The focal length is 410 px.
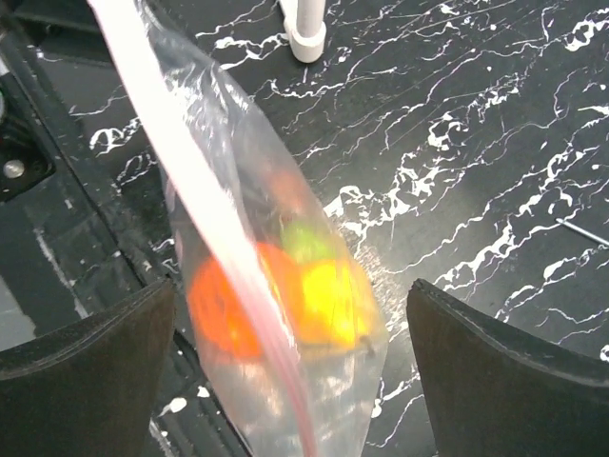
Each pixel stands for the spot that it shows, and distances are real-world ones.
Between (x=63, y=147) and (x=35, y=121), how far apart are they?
44mm

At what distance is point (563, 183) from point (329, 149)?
0.832 ft

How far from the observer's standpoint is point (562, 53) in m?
0.461

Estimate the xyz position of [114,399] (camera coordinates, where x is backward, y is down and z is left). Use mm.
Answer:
(-96, 41, 45)

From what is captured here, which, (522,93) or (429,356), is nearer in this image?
(429,356)

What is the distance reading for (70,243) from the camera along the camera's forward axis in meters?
0.429

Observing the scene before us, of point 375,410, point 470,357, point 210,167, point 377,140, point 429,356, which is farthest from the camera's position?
point 377,140

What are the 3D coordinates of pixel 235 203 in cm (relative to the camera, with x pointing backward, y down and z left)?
(-15.3, -0.9, 2.6)

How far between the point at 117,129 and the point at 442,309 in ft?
1.402

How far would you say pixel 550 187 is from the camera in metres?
0.445

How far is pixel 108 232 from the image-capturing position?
1.417ft

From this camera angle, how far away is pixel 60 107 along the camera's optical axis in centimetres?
44.4

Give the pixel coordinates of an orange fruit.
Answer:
[220,309]

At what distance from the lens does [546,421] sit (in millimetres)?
67

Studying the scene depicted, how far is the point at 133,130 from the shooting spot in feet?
1.452

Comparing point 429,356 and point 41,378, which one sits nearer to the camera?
point 41,378

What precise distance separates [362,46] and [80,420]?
0.460 metres

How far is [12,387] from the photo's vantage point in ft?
0.201

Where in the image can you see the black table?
[510, 143]
